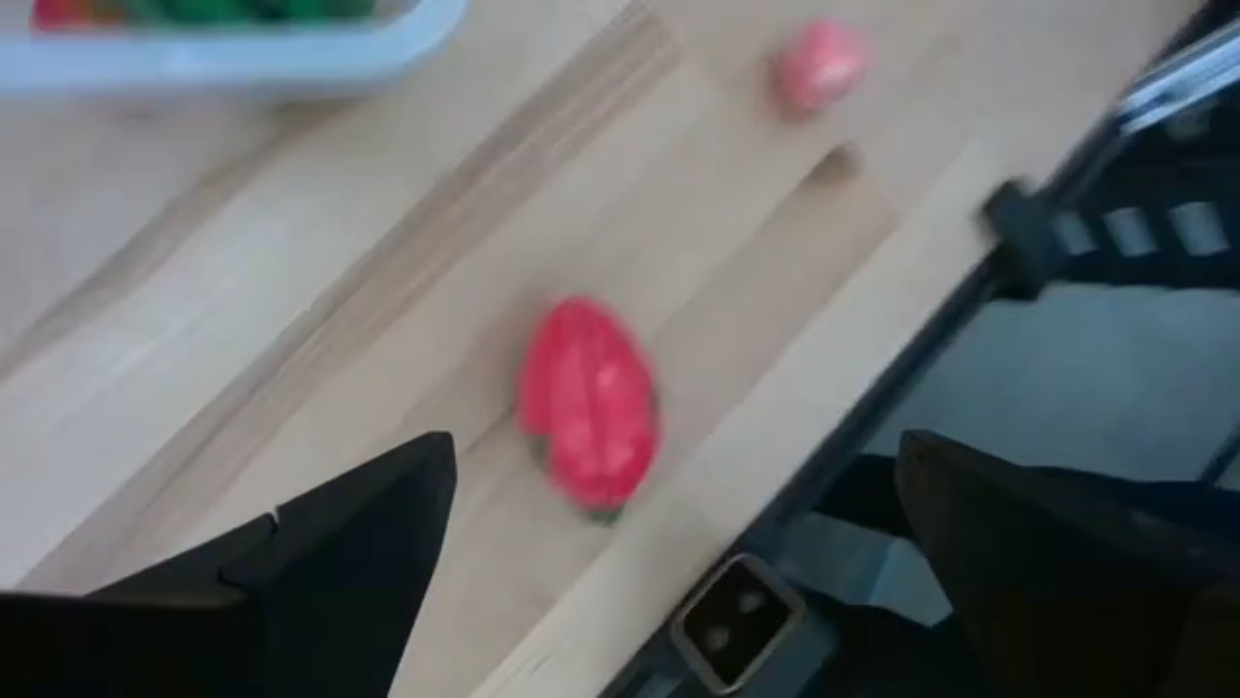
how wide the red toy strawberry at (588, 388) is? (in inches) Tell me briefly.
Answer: Somewhere near 1.5 inches.
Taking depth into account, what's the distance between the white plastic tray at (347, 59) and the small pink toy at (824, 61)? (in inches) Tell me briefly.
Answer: About 6.5 inches.
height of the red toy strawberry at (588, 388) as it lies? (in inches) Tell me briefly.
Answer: I'd say 1.8 inches.
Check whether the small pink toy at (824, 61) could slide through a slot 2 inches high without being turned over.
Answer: yes
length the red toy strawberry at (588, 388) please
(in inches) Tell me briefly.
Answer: Around 2.4 inches long.
